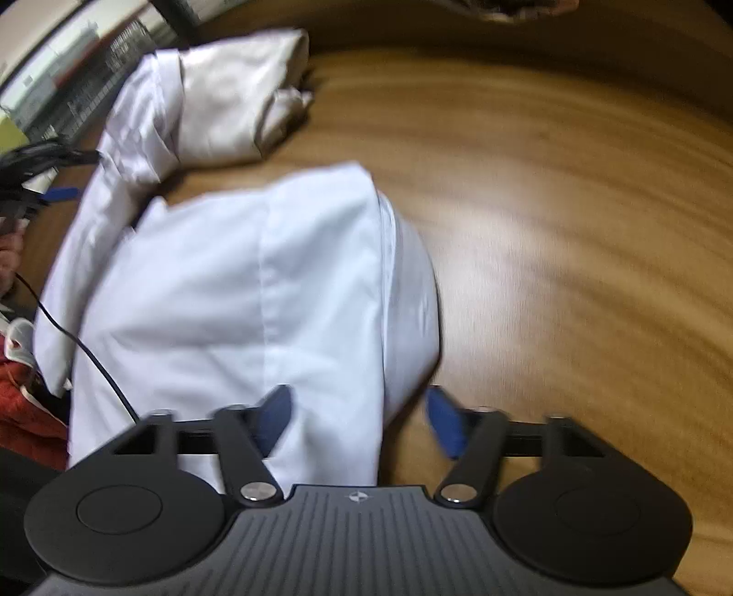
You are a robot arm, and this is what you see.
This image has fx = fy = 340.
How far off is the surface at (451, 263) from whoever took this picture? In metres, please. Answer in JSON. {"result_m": 0.207}
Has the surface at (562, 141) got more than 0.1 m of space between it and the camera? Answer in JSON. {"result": true}
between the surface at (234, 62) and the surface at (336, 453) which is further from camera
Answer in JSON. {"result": "surface at (234, 62)"}
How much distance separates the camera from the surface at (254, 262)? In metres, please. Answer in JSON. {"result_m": 0.213}
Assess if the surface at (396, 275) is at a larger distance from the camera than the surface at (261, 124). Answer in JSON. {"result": false}
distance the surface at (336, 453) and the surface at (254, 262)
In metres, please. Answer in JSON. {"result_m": 0.129}
